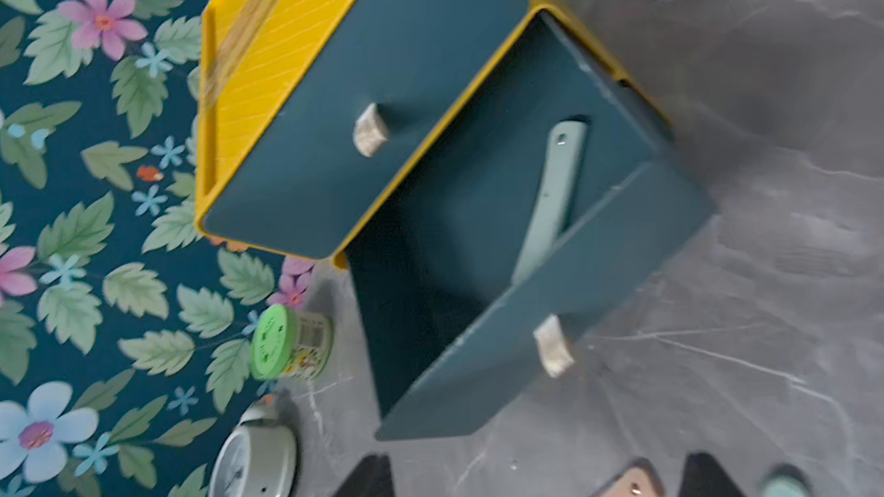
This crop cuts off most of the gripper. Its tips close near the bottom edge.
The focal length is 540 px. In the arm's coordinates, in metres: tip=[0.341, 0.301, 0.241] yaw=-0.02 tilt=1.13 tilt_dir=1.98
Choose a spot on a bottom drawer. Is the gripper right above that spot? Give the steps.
Bottom drawer: at (460, 375)
Spot straight below the gripper: (852, 494)
Offset right in the picture ≈ -0.121 m
Offset up in the picture ≈ 0.044 m
Picture right, in the arm's axes = (cos(yaw), sin(yaw)) = (cos(-0.02), sin(-0.02)) = (1.000, -0.020)
Picture up, in the arm's axes = (-sin(yaw), cos(yaw)) = (0.020, 1.000)
Move = offset right × picture right + offset up × picture up = -0.121 × (1.000, -0.020) + 0.044 × (0.020, 1.000) = (-0.120, 0.046) m
New position = tip + move = (0.341, 0.301) + (-0.120, 0.046) = (0.221, 0.347) m
Distance to move = √((-0.120)² + 0.046²) = 0.129 m
Lined up (within 0.02 m)? 0.129 ≥ 0.02, so no
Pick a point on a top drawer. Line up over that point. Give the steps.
Top drawer: at (440, 8)
Spot straight below the gripper: (852, 494)
Offset right in the picture ≈ -0.066 m
Offset up in the picture ≈ 0.168 m
Picture right, in the arm's axes = (cos(yaw), sin(yaw)) = (cos(-0.02), sin(-0.02)) = (1.000, -0.020)
Picture up, in the arm's axes = (-sin(yaw), cos(yaw)) = (0.020, 1.000)
Move = offset right × picture right + offset up × picture up = -0.066 × (1.000, -0.020) + 0.168 × (0.020, 1.000) = (-0.063, 0.169) m
New position = tip + move = (0.341, 0.301) + (-0.063, 0.169) = (0.278, 0.470) m
Distance to move = √((-0.063)² + 0.169²) = 0.180 m
Lined up already (within 0.02 m)? 0.180 ≥ 0.02, so no
